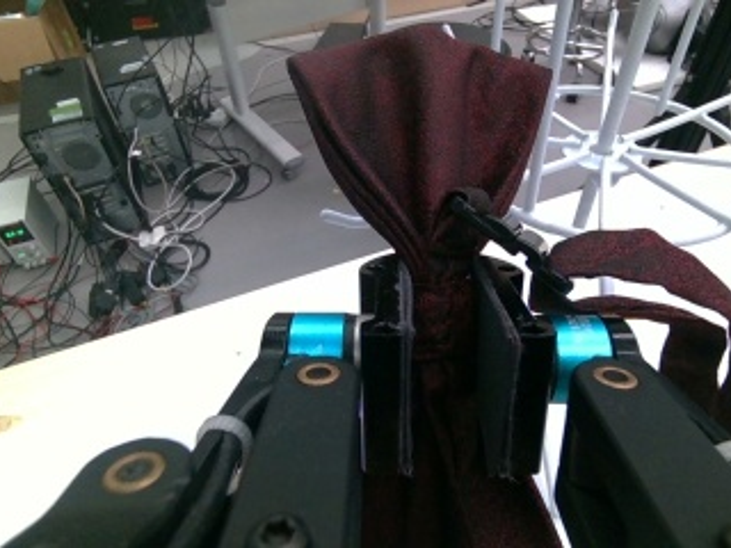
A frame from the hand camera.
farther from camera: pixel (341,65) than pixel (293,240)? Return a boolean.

false

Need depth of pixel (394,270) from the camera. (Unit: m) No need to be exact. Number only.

0.1

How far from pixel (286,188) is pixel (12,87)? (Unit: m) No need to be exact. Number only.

1.3

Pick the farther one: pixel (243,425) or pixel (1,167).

pixel (1,167)

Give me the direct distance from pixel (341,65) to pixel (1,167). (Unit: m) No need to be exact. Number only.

2.1

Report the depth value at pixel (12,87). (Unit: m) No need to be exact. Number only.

2.0

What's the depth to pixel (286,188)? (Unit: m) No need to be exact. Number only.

1.6

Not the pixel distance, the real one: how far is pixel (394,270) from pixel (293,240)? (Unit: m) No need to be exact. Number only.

1.4

